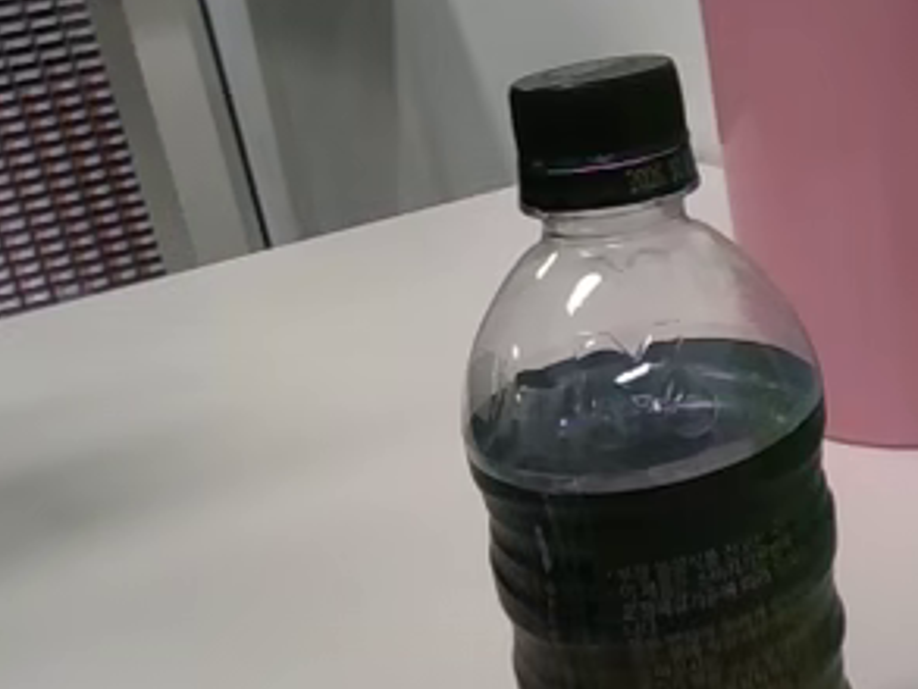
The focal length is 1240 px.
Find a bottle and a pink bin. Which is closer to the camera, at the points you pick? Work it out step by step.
Bottle: at (646, 446), depth ≈ 20.8 cm
Pink bin: at (860, 23), depth ≈ 40.1 cm
Comparison: 20.8 < 40.1
Answer: bottle
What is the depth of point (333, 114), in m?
2.194
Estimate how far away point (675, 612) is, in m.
0.216
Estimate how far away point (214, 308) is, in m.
0.785
